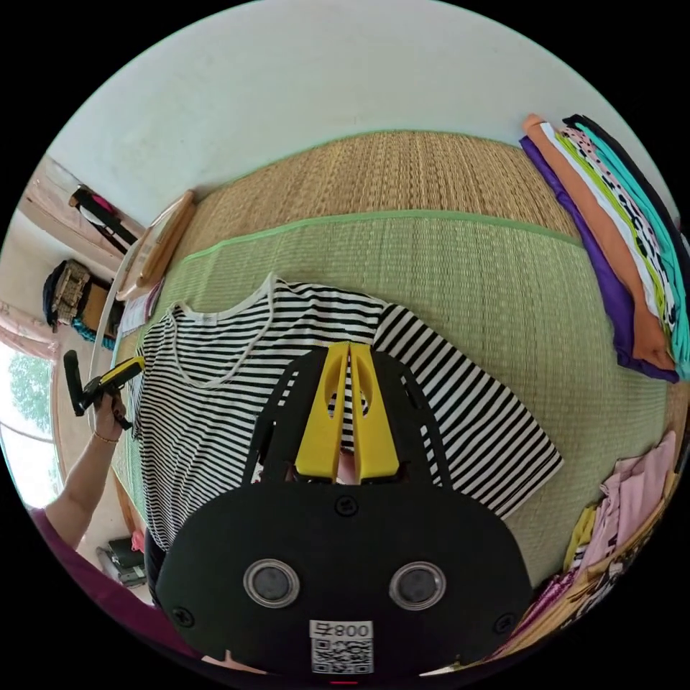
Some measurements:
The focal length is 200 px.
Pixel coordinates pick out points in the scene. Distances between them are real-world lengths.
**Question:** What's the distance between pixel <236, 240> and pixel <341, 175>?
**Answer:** 22.8 centimetres

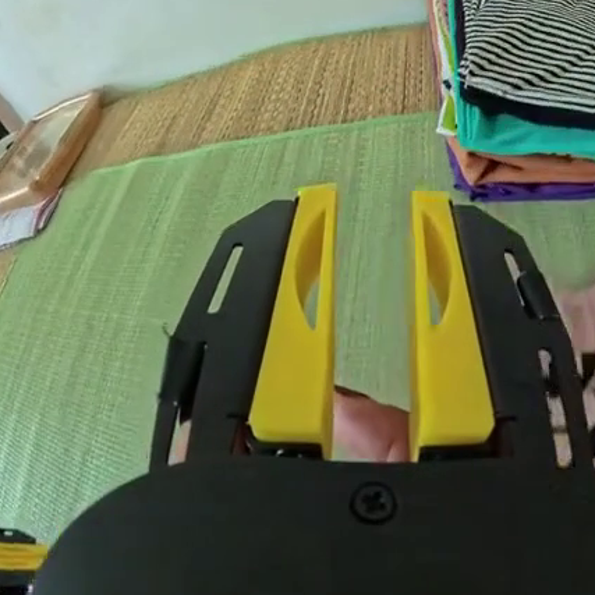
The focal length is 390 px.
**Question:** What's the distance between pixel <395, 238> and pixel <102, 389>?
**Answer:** 47.6 centimetres

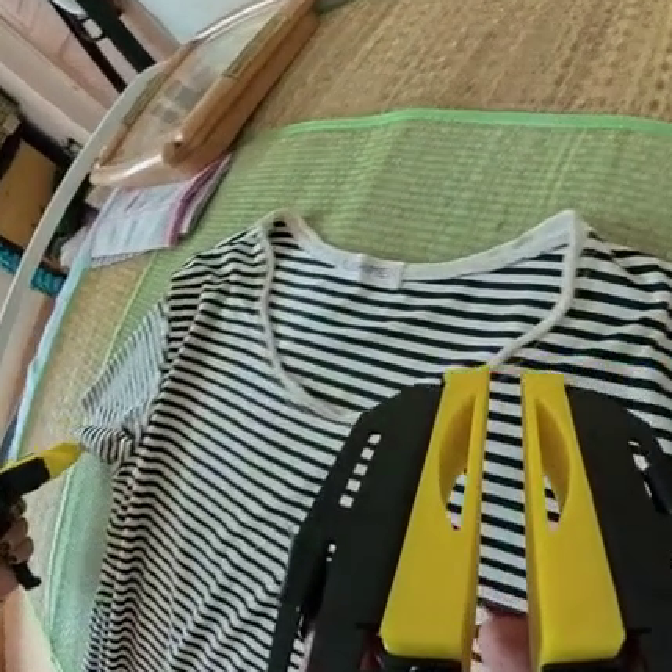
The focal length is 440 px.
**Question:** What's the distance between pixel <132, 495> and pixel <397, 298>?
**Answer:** 34.5 centimetres

